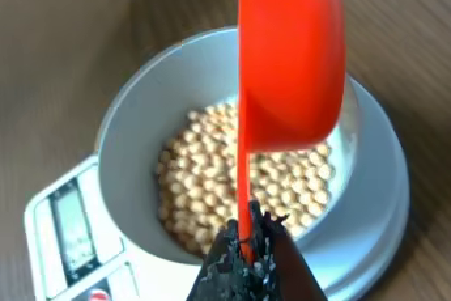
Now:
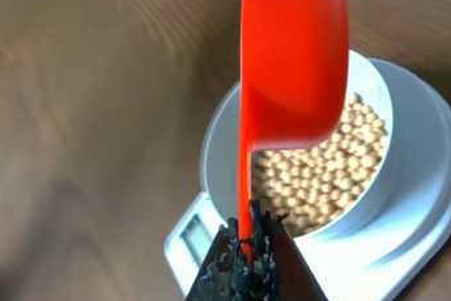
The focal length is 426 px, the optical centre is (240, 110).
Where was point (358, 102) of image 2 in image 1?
hidden
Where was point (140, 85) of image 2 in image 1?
[58, 4]
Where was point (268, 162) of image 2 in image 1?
[183, 150]
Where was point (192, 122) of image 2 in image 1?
[106, 67]
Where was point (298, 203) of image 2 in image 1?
[205, 211]
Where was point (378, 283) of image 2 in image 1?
out of view
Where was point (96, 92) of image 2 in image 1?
out of view
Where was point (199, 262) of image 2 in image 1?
[61, 236]
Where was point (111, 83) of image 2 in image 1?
out of view
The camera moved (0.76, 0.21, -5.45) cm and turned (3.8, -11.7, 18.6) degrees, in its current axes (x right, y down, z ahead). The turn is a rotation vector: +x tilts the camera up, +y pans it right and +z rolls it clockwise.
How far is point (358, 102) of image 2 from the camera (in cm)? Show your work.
Same point in image 1: hidden, so can't triangulate
Depth ~ 26.6 cm
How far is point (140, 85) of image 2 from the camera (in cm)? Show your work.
Same point in image 1: (58, 4)
Lens distortion: small
Corrected for the turn = (58, 4) rotated by (-3.8, 11.7, -18.6) degrees = (136, 84)
Parallax in x = 136 - 140 = -4 px, too small to triangulate
Depth ~ 52.7 cm
